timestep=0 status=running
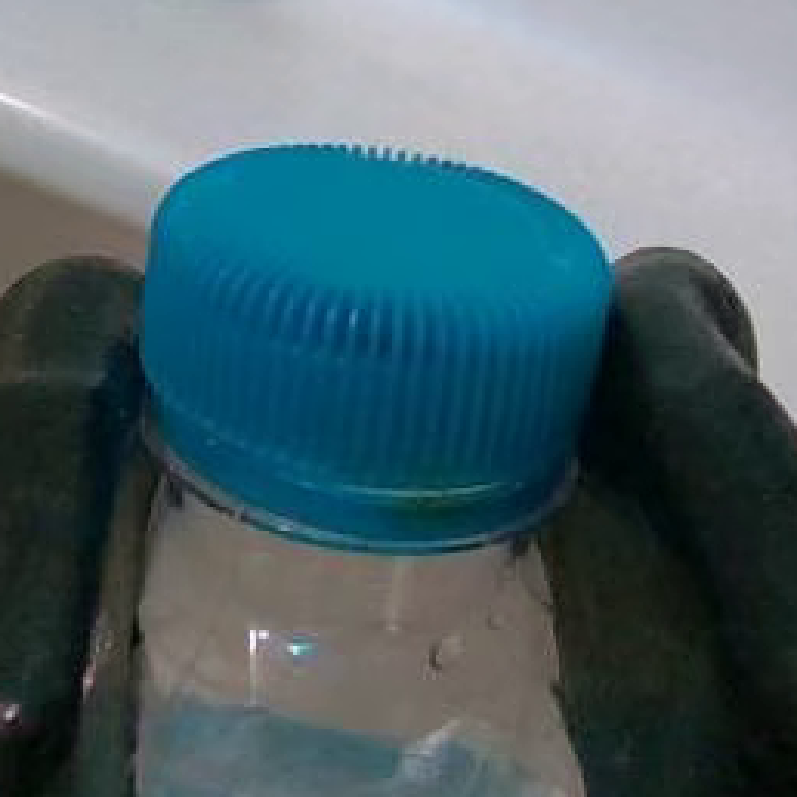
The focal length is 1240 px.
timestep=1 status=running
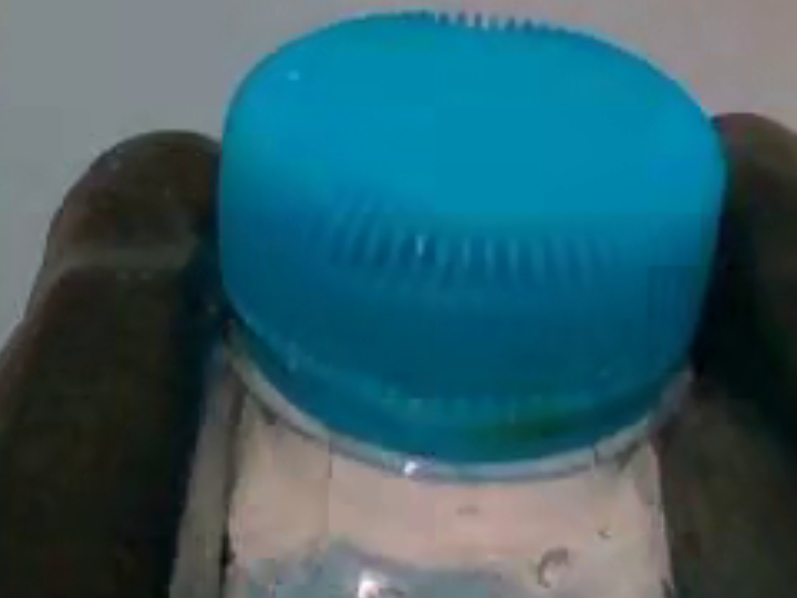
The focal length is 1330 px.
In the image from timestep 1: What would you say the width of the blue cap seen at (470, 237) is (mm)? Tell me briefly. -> Something like 28 mm.
